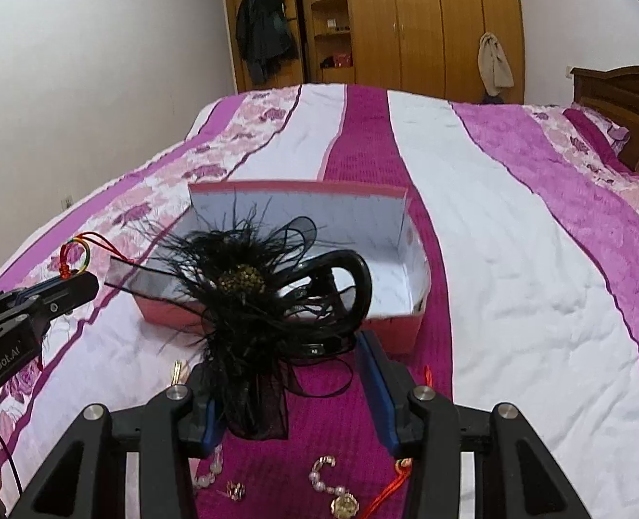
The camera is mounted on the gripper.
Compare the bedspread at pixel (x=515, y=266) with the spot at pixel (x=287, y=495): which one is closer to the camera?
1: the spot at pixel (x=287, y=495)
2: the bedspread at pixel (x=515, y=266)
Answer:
1: the spot at pixel (x=287, y=495)
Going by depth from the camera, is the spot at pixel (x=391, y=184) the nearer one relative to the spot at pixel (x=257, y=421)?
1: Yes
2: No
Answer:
2: No
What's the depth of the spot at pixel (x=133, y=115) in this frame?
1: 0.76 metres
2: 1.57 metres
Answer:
2: 1.57 metres
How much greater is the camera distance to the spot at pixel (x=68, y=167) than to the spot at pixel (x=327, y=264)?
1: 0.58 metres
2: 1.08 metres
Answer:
2: 1.08 metres
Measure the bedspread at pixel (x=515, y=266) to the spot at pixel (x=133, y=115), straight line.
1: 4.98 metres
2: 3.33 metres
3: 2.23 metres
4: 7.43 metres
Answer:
3: 2.23 metres
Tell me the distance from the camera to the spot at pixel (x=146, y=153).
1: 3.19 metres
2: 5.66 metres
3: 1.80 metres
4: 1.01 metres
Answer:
3: 1.80 metres
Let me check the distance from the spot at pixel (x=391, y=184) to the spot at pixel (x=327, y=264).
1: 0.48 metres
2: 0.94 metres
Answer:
1: 0.48 metres
